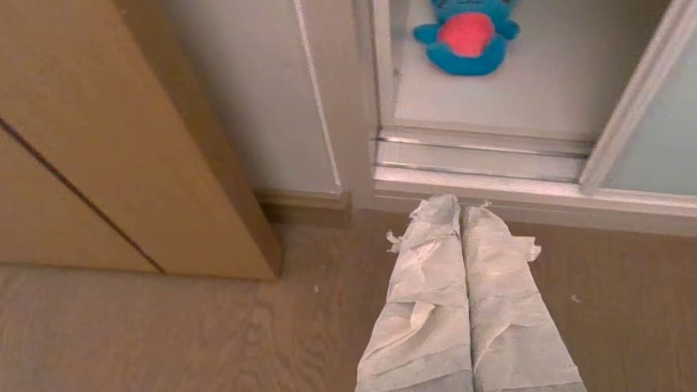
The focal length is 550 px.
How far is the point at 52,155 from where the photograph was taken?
51.0cm

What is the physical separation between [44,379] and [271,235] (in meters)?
0.343

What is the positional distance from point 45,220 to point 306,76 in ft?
1.109

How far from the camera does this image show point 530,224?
756 mm

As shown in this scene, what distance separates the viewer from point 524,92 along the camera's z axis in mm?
771

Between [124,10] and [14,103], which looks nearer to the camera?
[124,10]

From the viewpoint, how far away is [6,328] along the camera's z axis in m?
0.751

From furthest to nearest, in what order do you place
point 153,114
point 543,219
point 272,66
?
point 543,219 → point 272,66 → point 153,114

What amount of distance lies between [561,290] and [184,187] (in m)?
0.489

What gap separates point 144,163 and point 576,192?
520 millimetres

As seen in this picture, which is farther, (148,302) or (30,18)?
(148,302)

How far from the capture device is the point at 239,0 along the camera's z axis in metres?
0.476

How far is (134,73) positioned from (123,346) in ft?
1.487

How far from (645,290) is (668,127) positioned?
24.2cm

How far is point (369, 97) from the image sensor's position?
25.45 inches

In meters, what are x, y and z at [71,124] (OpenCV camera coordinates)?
(-0.218, -0.056, 0.463)

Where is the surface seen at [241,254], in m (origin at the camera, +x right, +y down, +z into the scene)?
(-0.126, 0.071, 0.664)

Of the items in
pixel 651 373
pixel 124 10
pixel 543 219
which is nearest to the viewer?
pixel 124 10

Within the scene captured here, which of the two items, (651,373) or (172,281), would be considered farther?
(172,281)

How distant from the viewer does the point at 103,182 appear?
542mm

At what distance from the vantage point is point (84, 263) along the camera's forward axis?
0.743 m

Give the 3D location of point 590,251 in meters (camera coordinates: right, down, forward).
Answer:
(0.337, 0.077, 0.728)

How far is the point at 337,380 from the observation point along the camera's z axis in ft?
2.220
